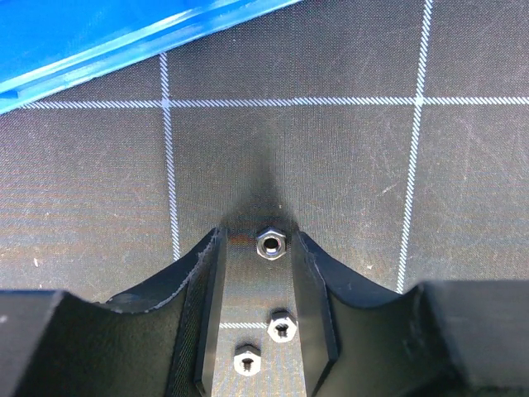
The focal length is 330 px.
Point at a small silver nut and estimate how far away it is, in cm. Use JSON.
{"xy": [270, 239], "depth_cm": 15.3}
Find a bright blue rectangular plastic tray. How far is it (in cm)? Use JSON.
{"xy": [59, 45], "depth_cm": 12.9}
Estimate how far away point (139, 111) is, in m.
0.140
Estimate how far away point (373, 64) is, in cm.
13.6
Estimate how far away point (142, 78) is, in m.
0.137
